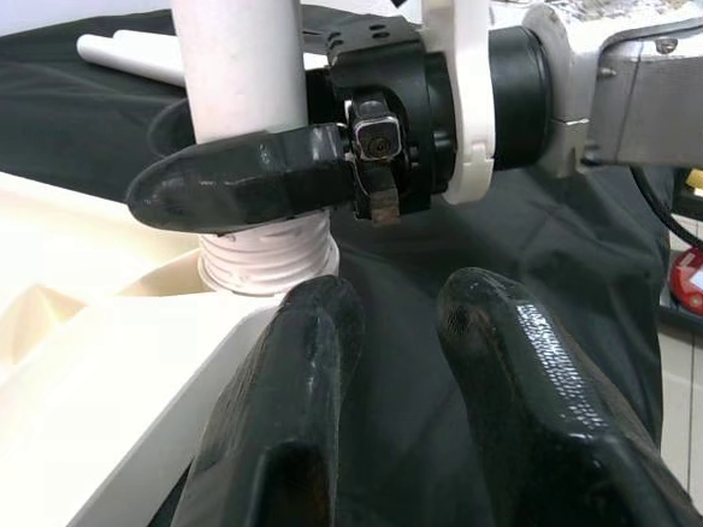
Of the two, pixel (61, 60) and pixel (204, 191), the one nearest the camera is pixel (204, 191).
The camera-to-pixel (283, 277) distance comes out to 0.170 metres.
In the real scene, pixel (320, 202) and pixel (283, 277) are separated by 0.036 metres, point to point.
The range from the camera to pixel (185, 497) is 0.060 metres.
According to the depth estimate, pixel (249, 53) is 0.140 metres from the camera.
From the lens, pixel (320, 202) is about 0.146 metres away.
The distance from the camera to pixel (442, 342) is 0.101 metres.
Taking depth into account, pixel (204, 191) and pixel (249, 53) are 0.042 metres apart.
